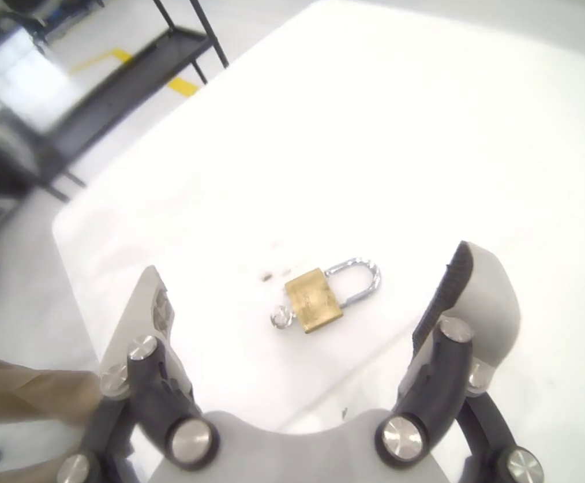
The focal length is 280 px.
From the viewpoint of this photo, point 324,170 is 29.9cm away.
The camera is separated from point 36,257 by 153.1cm.
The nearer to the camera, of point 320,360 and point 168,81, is point 320,360.
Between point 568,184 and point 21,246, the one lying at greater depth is point 21,246.
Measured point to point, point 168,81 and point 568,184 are 114.6cm apart.
